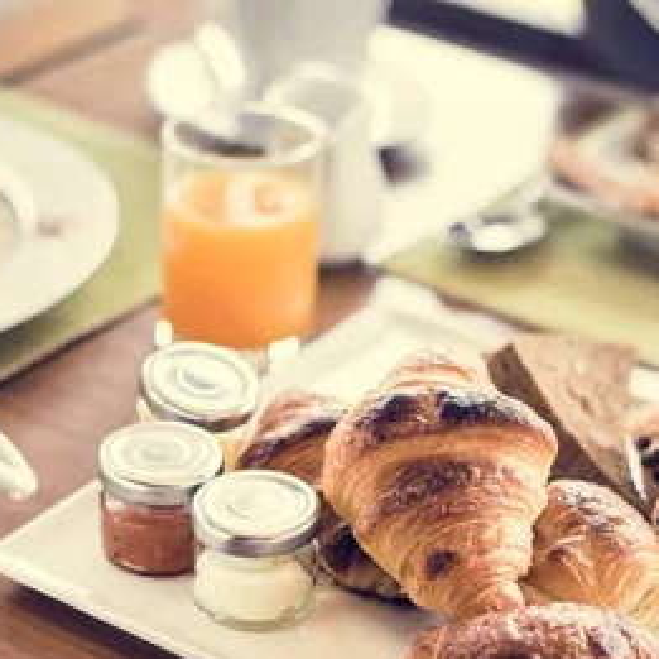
how wide the glass of orange juice is? Maybe 6.1 cm.
Longest visible extent of the glass of orange juice? Around 9.5 cm long.
I'm trying to tell which is farther from the camera, the white saucer or the glass of orange juice. The white saucer is further away.
The white saucer — how long is it? close to 13.8 cm
